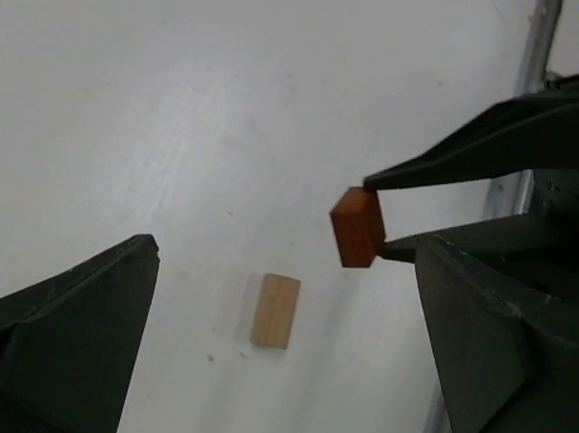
How far is the fingertip position from the dark reddish-brown cube @ [355, 216] in cm? Use a full sentence.
The Euclidean distance from the gripper fingertips to the dark reddish-brown cube @ [355, 216] is 7.4 cm.

